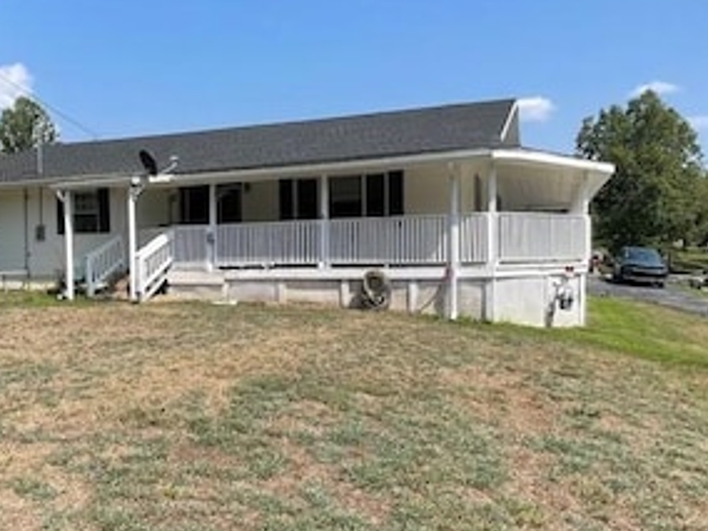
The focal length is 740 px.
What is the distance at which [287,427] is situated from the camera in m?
5.64

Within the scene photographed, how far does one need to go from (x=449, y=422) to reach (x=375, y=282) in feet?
22.6

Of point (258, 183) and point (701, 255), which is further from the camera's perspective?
point (701, 255)

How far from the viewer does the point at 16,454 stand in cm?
471

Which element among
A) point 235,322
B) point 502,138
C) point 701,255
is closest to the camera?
point 235,322

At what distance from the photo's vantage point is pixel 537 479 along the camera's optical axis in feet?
16.3

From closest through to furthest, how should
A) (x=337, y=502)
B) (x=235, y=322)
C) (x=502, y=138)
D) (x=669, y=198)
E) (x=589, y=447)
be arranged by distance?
(x=337, y=502)
(x=589, y=447)
(x=235, y=322)
(x=502, y=138)
(x=669, y=198)

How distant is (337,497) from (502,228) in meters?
9.19

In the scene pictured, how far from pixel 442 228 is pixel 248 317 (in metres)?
3.72

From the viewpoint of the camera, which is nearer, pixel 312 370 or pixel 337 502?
pixel 337 502

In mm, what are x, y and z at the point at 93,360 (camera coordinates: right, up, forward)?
(-2845, -1035, 7753)

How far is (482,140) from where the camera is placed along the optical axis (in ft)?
42.0

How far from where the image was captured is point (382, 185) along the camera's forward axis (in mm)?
14729

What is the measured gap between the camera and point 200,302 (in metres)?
13.5

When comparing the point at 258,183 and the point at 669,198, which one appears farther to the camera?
the point at 669,198

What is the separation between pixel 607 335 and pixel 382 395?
7302mm

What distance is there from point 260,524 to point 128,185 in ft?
38.6

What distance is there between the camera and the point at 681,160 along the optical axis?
183 ft

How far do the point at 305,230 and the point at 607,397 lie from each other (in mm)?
7465

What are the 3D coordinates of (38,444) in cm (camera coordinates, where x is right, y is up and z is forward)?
(-221, -126, 494)

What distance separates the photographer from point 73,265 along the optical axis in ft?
51.5

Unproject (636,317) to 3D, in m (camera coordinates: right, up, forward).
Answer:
(6.25, -1.20, 17.29)

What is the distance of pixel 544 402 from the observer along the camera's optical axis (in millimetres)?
6972
